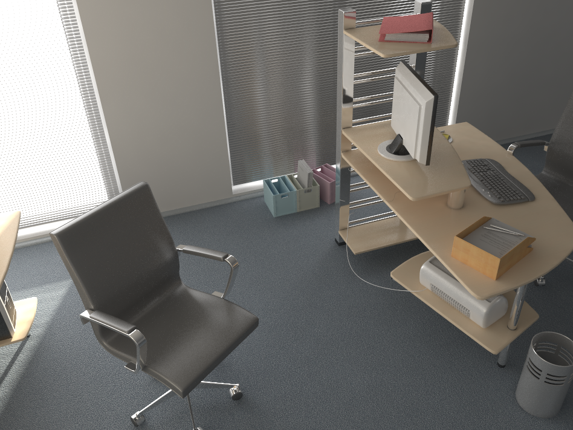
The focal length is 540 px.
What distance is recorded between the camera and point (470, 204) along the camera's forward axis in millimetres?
2769

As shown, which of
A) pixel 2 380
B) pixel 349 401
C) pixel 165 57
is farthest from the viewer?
pixel 165 57

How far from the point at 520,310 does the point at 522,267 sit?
33 centimetres

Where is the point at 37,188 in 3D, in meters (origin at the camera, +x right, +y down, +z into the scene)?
(-1.72, -0.18, 3.74)

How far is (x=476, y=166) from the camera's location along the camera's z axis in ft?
9.98

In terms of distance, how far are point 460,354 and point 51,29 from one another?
3.03 meters

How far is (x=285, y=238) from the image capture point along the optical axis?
12.5 feet

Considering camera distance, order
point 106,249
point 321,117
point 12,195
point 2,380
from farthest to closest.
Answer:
point 321,117
point 12,195
point 2,380
point 106,249

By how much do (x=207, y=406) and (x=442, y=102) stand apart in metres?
3.14

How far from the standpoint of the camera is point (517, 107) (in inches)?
186

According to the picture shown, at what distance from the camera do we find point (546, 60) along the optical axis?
179 inches

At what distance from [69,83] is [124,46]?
1.42 ft

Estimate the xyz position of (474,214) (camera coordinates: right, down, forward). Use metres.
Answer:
(0.95, 0.00, 2.69)

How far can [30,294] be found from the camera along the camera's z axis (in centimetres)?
341

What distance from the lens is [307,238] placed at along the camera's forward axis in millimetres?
3792

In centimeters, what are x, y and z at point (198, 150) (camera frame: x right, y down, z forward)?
(-64, -47, 392)

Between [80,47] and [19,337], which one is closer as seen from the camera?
[19,337]

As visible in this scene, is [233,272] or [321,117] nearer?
[233,272]

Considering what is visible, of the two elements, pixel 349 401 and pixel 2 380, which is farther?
pixel 2 380

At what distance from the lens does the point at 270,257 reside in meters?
3.63

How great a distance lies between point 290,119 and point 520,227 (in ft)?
6.73

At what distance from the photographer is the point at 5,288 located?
9.59 feet

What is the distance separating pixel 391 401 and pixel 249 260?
1.37 metres
